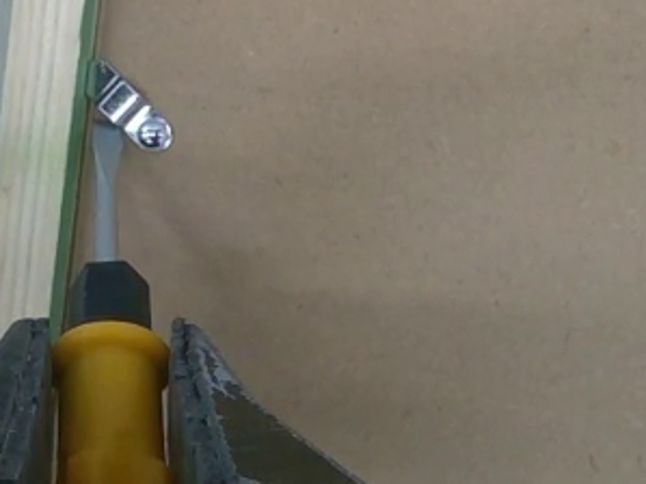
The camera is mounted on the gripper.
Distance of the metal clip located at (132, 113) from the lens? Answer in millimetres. The depth is 183 millimetres.
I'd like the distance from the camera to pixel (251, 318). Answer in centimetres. 18.6 centimetres from the camera.
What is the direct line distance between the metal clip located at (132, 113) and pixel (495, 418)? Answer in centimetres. Just about 9.0 centimetres.
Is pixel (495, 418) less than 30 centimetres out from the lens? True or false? true
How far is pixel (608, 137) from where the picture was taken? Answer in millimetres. Around 185 millimetres.
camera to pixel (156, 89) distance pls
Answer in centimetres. It's 18.5 centimetres away.
